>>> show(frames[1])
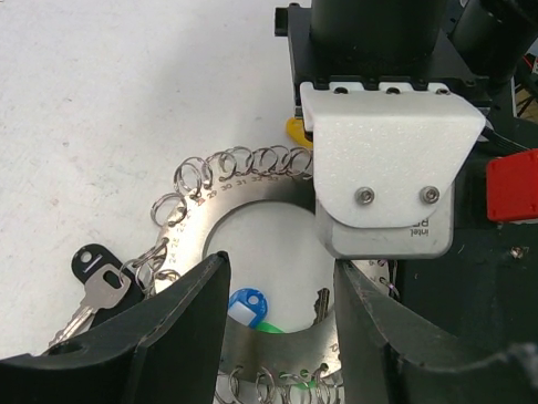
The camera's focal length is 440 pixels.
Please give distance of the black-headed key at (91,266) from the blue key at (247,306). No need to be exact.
90 mm.

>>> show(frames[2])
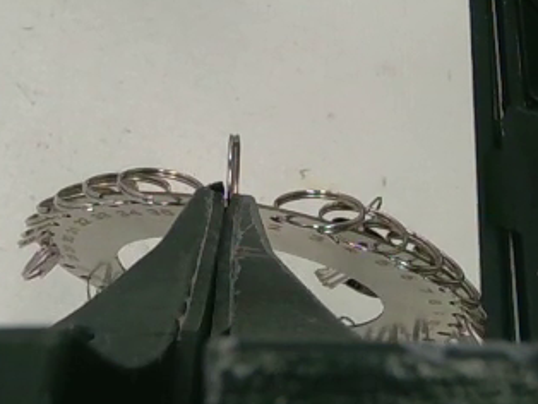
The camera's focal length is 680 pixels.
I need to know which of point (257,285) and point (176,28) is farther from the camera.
Point (176,28).

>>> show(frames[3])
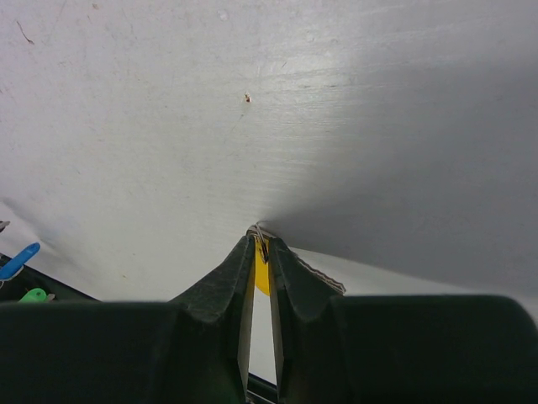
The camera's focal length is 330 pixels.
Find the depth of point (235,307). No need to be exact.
76 mm.

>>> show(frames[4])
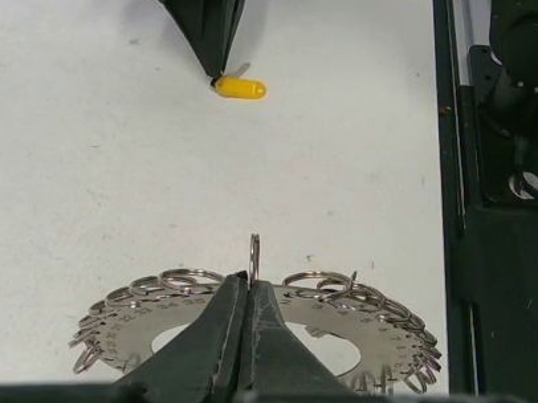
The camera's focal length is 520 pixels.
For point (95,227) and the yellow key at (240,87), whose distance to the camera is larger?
The yellow key at (240,87).

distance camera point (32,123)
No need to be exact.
497 mm.

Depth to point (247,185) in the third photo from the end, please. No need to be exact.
414 mm.

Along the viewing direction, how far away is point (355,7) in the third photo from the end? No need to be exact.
480 mm.

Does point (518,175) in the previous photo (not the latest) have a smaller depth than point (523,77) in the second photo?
Yes.

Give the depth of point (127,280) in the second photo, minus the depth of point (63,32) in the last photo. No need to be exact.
-475 mm.

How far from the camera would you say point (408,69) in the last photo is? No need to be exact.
539 mm.

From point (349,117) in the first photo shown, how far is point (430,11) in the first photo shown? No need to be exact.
69 mm.

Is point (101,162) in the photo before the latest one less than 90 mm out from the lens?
No.

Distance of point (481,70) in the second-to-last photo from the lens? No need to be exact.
74 mm.

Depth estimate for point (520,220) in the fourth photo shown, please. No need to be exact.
434 mm.

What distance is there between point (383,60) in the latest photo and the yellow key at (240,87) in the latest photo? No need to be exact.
154 mm.

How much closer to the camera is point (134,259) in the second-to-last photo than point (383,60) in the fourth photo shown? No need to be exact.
278 mm.

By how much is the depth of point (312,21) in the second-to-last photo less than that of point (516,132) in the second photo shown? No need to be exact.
353 mm.

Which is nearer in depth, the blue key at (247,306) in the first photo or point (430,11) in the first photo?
Point (430,11) in the first photo.

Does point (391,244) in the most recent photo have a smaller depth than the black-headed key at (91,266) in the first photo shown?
No.

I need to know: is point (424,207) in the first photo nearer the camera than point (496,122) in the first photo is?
Yes.

